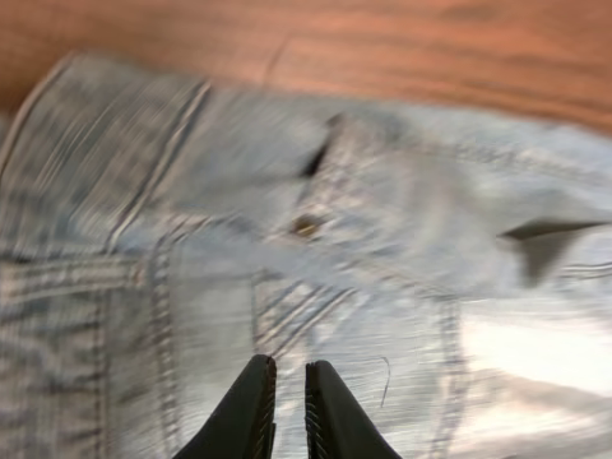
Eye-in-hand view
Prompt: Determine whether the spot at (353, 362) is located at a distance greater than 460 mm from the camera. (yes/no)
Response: No.

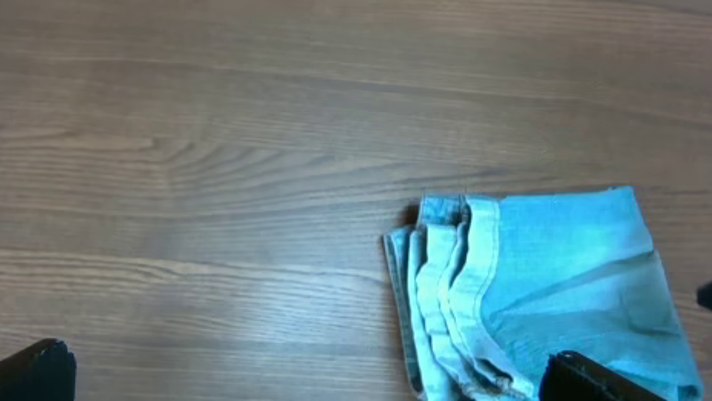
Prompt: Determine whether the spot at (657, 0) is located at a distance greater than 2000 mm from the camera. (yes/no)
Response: No.

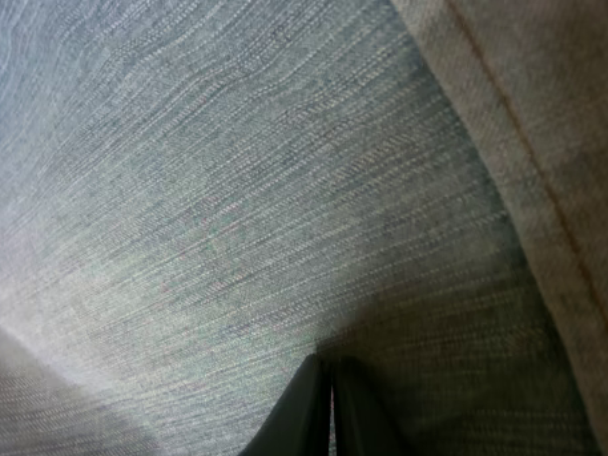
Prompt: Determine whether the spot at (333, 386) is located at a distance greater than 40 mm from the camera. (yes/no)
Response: Yes.

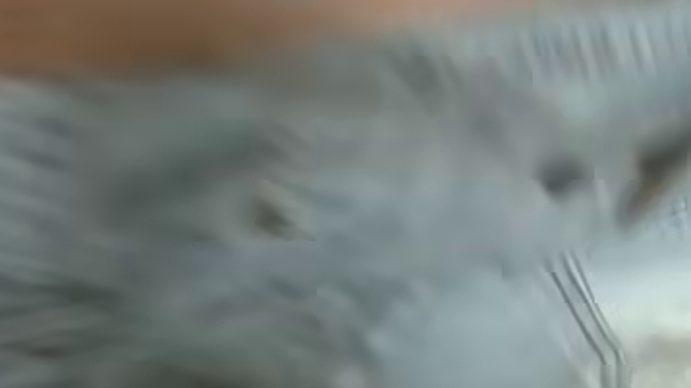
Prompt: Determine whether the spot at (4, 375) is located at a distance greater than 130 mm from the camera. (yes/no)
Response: Yes.

